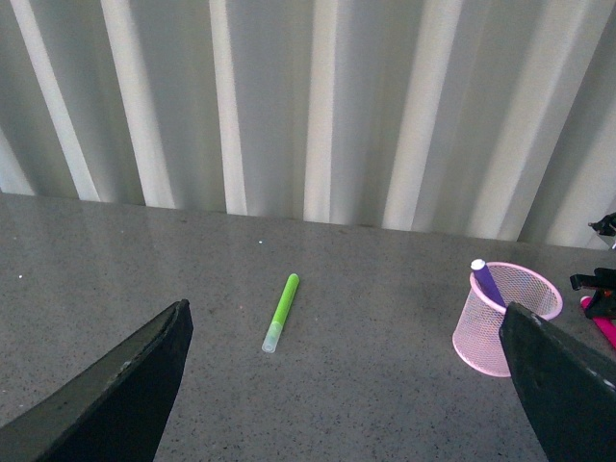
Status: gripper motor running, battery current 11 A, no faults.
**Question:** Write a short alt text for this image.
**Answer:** Gripper view of a dark table with a few colourful items and a pale curtain behind.

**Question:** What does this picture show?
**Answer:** A dark tabletop in front of a pale curtain holds a green marker-like stick and a pink mesh cup with something dark blue in it, with black gripper fingers at the lower edges.

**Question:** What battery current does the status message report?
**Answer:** 11 A

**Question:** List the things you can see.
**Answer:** Green marker-like stick, pink mesh cup, dark blue item, bright pink item, black mechanical part, gripper fingers, table, curtain

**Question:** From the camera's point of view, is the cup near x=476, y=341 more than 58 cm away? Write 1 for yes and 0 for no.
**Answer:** 0

